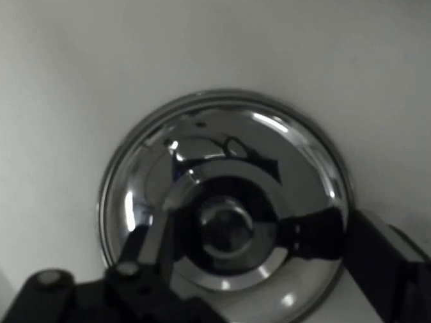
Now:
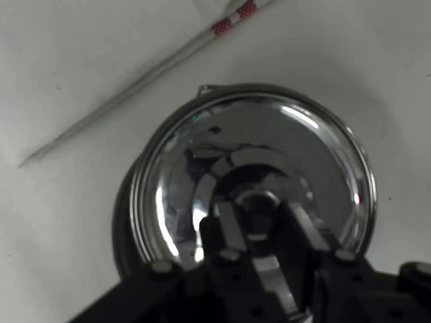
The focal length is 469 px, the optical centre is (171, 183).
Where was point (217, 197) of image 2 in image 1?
moved
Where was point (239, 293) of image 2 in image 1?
on the gripper
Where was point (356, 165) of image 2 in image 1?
moved
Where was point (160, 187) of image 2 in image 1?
moved
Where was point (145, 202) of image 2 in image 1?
moved
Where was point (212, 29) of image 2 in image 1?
out of view
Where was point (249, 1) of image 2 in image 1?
out of view
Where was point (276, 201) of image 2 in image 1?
moved
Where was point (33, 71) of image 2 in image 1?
out of view
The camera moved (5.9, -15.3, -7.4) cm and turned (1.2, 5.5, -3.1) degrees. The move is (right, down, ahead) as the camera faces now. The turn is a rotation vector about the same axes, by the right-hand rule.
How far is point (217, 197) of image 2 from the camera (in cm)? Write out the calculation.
In image 1: it moved, so can't triangulate
Depth by eye ≈ 17.9 cm
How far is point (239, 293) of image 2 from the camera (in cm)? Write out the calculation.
In image 1: it moves with the camera, so can't triangulate
Depth by eye ≈ 10.7 cm
